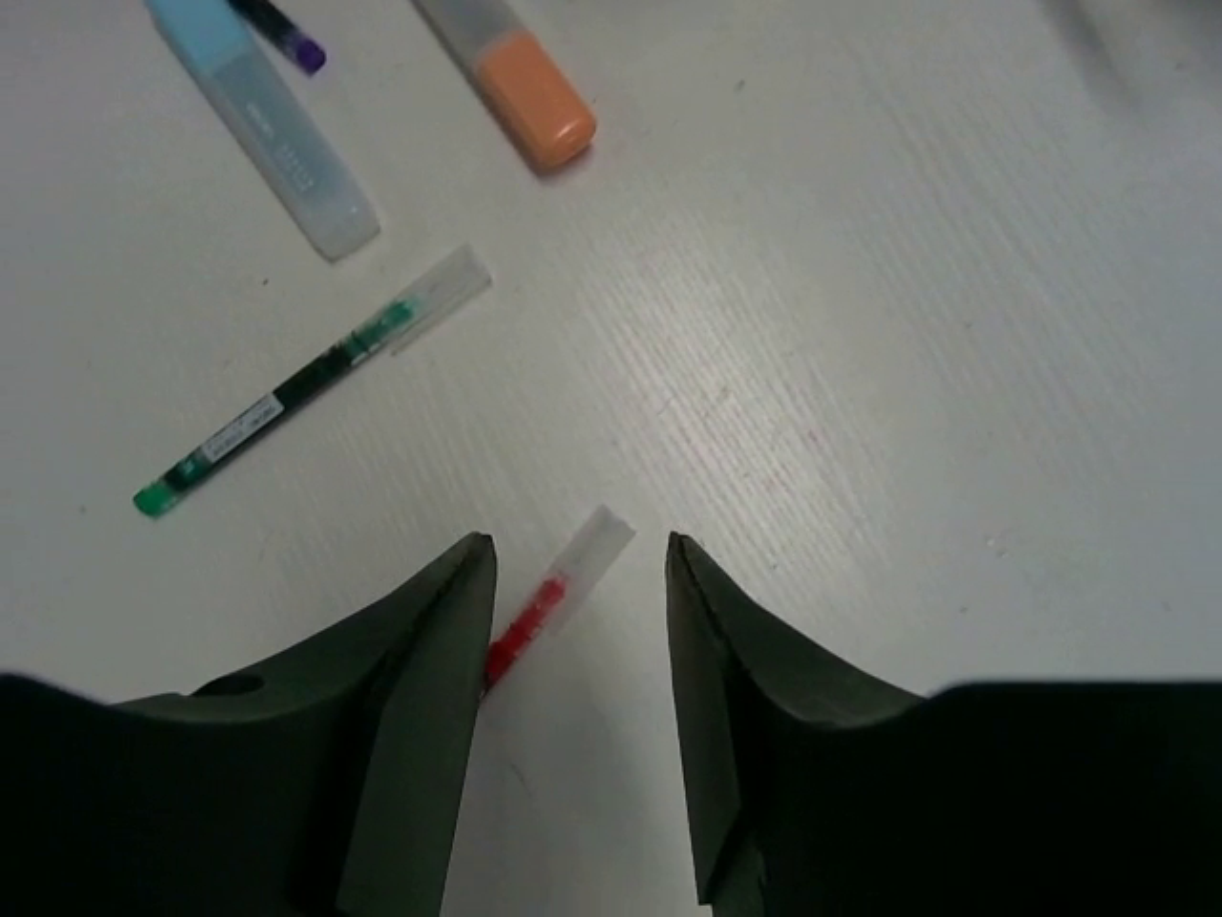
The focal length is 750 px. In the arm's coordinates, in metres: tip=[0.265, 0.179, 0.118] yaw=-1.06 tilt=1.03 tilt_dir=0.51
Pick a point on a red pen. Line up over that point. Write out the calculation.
Red pen: at (548, 608)
Going straight down, the gripper lands at: (588, 562)
Offset right in the image ~ -0.013 m
Offset up in the image ~ -0.015 m
Image right, in the arm's axes = (cos(yaw), sin(yaw)) = (cos(-1.06), sin(-1.06)) = (0.489, -0.872)
Image up, in the arm's axes = (-sin(yaw), cos(yaw)) = (0.872, 0.489)
Move = offset right * image right + offset up * image up = -0.013 * (0.489, -0.872) + (-0.015) * (0.872, 0.489) = (-0.019, 0.004) m
Target = tip + move = (0.265, 0.179) + (-0.019, 0.004) = (0.246, 0.183) m
Length of the move = sqrt((-0.019)**2 + 0.004**2) = 0.019 m
Already lined up (within 0.02 m)? 0.019 < 0.02, so yes
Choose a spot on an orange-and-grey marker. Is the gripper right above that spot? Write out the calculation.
Orange-and-grey marker: at (514, 81)
Going straight down, the gripper lands at: (588, 562)
Offset right in the image ~ -0.027 m
Offset up in the image ~ 0.160 m
Image right, in the arm's axes = (cos(yaw), sin(yaw)) = (cos(-1.06), sin(-1.06)) = (0.489, -0.872)
Image up, in the arm's axes = (-sin(yaw), cos(yaw)) = (0.872, 0.489)
Move = offset right * image right + offset up * image up = -0.027 * (0.489, -0.872) + 0.160 * (0.872, 0.489) = (0.126, 0.102) m
Target = tip + move = (0.265, 0.179) + (0.126, 0.102) = (0.391, 0.281) m
Length of the move = sqrt(0.126**2 + 0.102**2) = 0.162 m
Lined up (within 0.02 m)? 0.162 >= 0.02, so no
